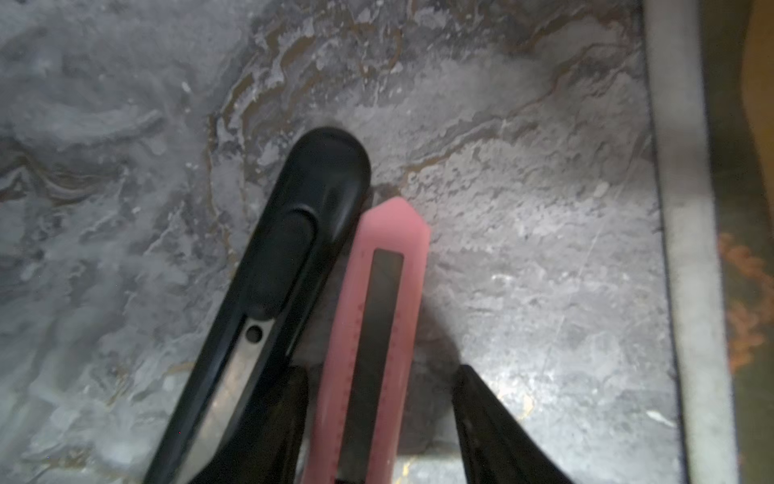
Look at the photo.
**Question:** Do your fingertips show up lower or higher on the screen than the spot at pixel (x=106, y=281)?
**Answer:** Lower.

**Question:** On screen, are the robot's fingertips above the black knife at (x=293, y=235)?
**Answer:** No.

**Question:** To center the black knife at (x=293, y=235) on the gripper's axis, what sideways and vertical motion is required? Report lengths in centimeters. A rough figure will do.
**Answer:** 3cm left; 5cm up.

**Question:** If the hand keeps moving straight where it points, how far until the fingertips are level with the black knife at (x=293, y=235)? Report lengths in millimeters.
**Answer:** Roughly 10mm.

